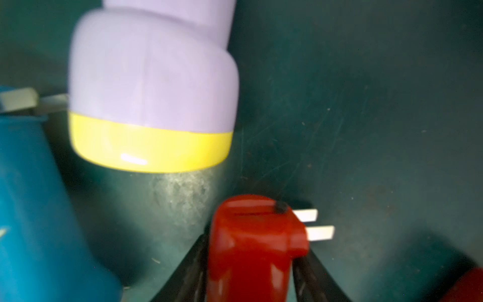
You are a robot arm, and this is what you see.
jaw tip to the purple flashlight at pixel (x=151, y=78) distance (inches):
3.5
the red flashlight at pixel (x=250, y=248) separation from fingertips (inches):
1.3
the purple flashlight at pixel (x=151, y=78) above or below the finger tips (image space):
above
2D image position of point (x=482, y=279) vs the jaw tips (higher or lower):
lower
